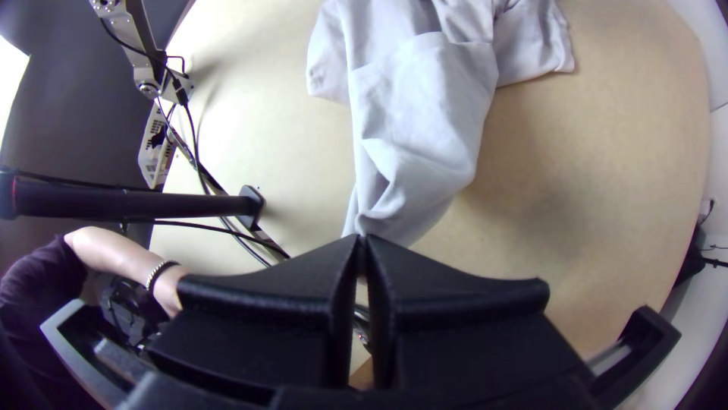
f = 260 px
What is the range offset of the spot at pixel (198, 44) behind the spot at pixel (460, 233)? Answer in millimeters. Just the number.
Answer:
211
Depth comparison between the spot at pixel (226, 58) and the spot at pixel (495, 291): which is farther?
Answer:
spot at pixel (226, 58)
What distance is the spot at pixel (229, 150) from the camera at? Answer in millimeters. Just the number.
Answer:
376
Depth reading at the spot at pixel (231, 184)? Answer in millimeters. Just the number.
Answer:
367
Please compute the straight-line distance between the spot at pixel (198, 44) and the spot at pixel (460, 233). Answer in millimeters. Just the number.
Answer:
642
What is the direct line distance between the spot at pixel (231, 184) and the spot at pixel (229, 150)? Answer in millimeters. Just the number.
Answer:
54
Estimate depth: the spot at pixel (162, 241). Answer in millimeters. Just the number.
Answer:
440
